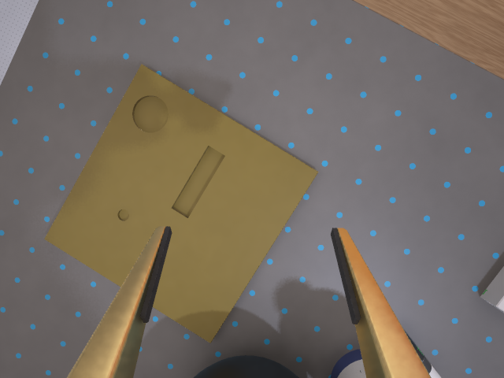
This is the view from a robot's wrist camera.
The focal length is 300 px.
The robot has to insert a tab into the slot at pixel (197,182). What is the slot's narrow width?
2 centimeters

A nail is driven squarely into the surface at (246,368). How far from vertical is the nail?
82°

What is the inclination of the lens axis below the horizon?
85°

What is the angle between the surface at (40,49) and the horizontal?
0°

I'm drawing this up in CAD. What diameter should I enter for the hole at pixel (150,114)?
3 centimeters

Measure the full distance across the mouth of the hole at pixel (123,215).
1 centimeter

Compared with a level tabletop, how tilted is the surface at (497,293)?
90°

